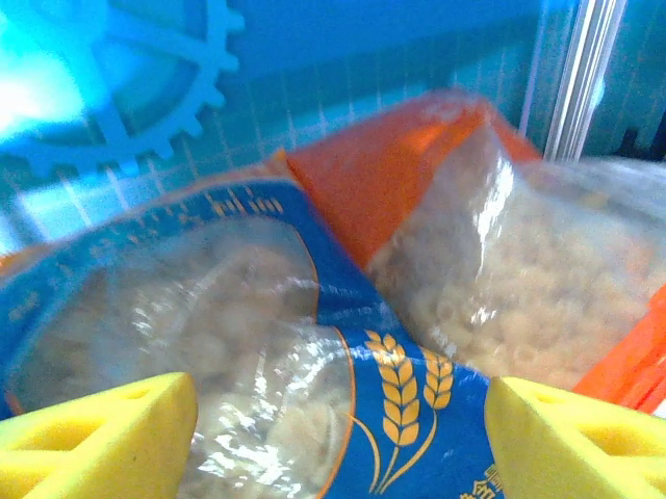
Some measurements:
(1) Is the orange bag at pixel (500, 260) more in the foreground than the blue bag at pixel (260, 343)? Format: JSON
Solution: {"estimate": false}
